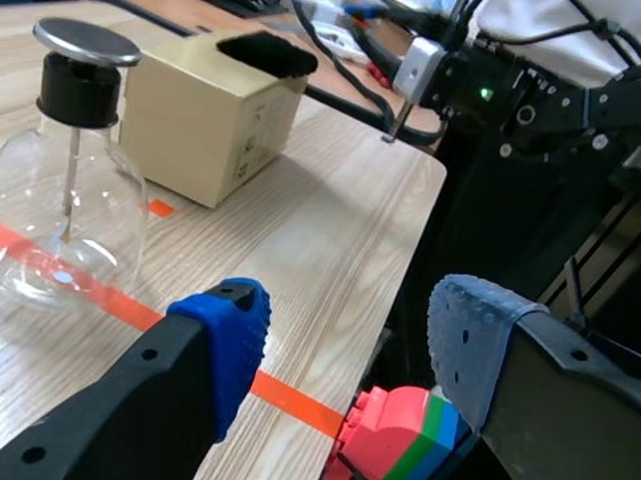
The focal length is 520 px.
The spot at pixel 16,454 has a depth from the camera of 7.2cm.
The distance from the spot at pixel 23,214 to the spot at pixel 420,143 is 64.9cm.
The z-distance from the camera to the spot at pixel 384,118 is 81.5cm.
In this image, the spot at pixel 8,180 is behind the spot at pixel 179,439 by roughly 16.8cm.
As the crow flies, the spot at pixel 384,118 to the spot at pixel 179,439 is 75.7cm.
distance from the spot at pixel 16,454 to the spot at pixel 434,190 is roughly 63.6cm
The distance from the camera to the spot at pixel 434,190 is 67.2cm.
